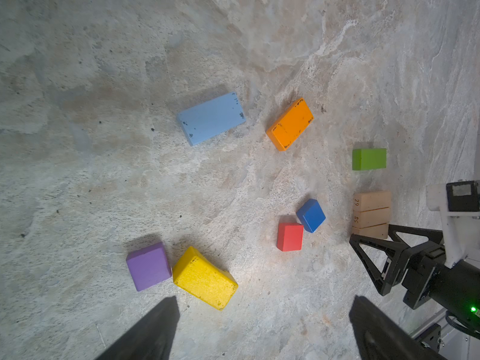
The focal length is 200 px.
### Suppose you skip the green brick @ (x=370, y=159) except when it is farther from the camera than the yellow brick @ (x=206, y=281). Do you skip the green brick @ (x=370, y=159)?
no

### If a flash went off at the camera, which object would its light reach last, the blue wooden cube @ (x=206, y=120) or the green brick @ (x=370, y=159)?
the green brick

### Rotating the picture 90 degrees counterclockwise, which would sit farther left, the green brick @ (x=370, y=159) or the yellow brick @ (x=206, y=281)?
the green brick

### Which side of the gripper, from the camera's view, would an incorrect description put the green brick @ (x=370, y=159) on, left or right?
left

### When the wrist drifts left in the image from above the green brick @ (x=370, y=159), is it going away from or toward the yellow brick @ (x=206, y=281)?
toward

